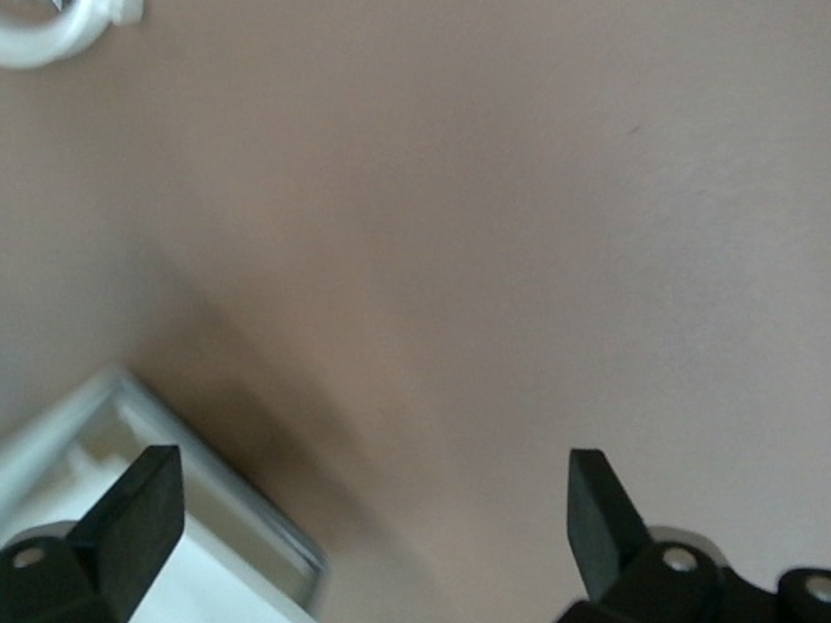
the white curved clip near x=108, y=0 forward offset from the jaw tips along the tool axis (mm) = 243
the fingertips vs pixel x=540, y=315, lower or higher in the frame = lower
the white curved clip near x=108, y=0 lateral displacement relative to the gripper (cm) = left: 17.5
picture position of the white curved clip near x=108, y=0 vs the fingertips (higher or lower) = higher
